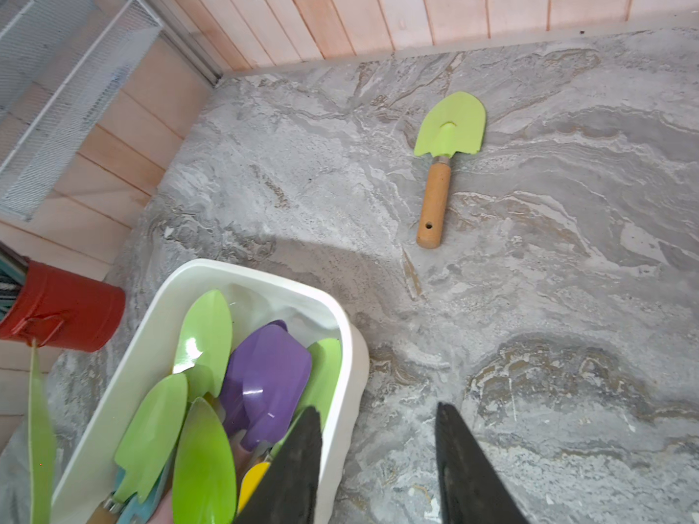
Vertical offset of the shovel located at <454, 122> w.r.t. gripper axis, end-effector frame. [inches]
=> up 1.3
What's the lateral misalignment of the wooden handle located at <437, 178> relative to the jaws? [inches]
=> right 2.0
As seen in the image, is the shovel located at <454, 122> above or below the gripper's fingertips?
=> above
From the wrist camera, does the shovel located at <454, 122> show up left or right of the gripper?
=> right
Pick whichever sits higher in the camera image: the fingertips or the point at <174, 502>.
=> the fingertips
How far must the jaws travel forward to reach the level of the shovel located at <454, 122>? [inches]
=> 12.1
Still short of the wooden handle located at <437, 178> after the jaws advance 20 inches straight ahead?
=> no
